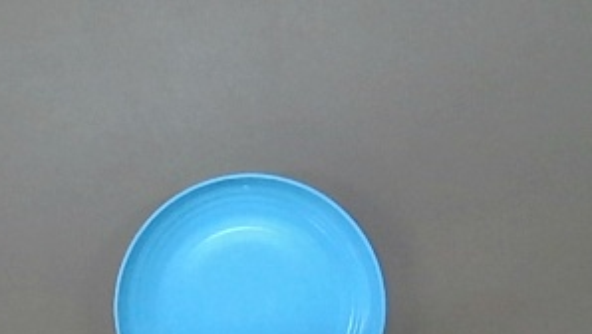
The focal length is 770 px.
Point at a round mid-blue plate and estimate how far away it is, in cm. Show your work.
Location: (249, 291)
Edge pixels: (116, 307), (384, 307)
Span in pixels = 384 - 116 = 268 px
Real span: about 19.5 cm
Depth = focal length * real span / span in pixels = 770 * 19.5 / 268 = 56.0 cm
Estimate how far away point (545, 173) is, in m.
0.571
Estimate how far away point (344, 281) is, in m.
0.573
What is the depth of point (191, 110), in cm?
57.0
